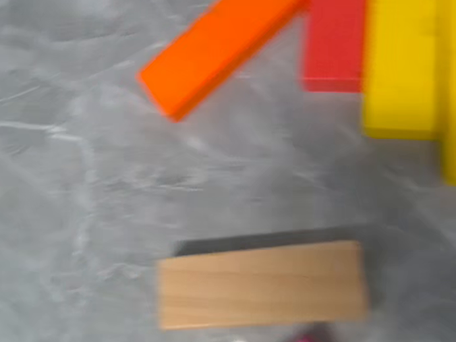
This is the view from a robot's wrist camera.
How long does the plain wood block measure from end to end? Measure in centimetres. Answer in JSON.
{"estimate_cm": 8.8}

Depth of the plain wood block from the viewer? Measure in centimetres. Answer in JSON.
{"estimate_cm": 19.0}

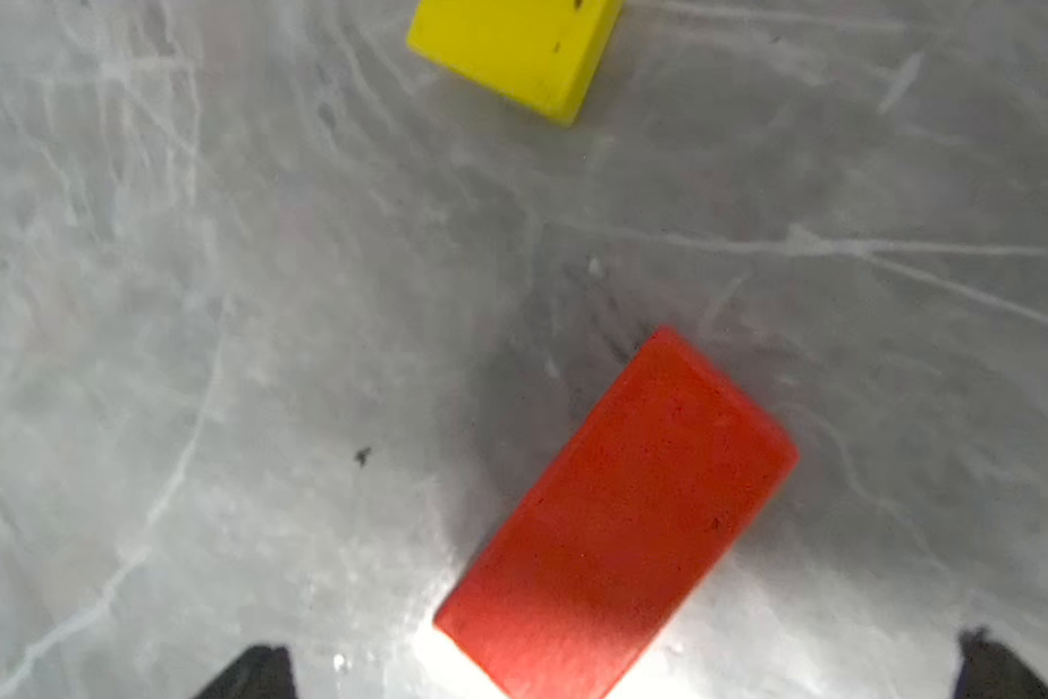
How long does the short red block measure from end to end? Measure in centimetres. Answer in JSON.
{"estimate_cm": 5.9}

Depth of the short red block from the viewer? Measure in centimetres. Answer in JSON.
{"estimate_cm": 12.1}

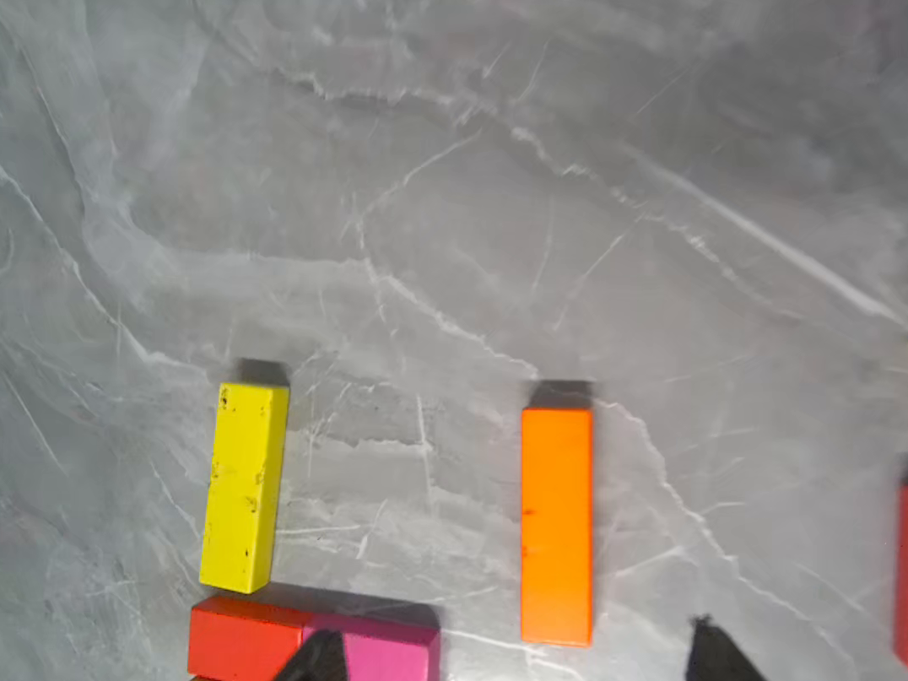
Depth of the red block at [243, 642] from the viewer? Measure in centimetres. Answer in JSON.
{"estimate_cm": 25.8}

